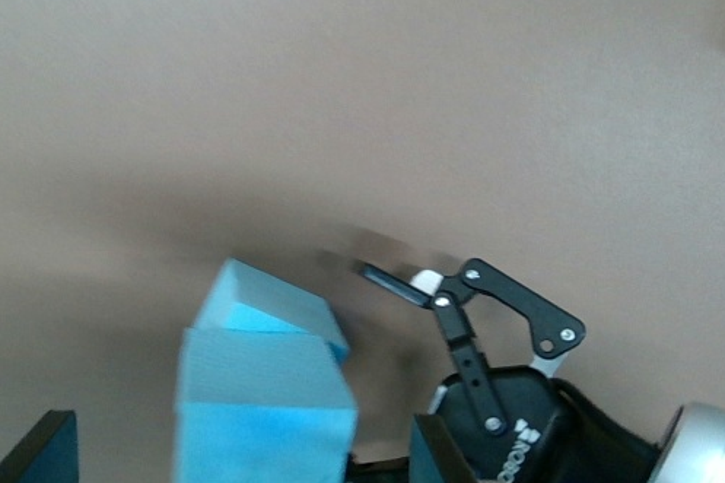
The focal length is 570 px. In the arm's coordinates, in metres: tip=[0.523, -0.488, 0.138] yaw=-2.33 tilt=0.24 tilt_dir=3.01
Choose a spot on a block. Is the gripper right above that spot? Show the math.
Block: at (266, 403)
Where the gripper would land: (222, 251)
Error right in the image ~ 0.008 m
Error up in the image ~ -0.010 m
Image right, in the arm's axes = (cos(yaw), sin(yaw)) = (cos(-2.33), sin(-2.33)) = (-0.688, -0.725)
Image up, in the arm's axes = (-sin(yaw), cos(yaw)) = (0.725, -0.688)
Move = error right * image right + error up * image up = 0.008 * (-0.688, -0.725) + (-0.010) * (0.725, -0.688) = (-0.013, 0.001) m
Target = tip + move = (0.523, -0.488) + (-0.013, 0.001) = (0.510, -0.487) m
Length of the move = sqrt((-0.013)**2 + 0.001**2) = 0.013 m
Lined up (within 0.02 m)? 0.013 < 0.02, so yes
